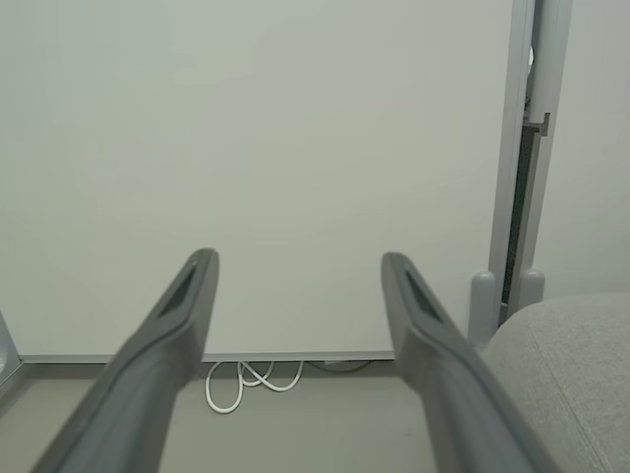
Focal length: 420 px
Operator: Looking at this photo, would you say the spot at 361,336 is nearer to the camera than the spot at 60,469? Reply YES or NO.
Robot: NO
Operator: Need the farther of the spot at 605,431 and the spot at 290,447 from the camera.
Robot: the spot at 290,447
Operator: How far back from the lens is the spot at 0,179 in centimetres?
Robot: roughly 69.4cm
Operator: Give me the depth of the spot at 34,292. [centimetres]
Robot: roughly 78.1cm
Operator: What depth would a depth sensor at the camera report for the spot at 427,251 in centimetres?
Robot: roughly 70.9cm
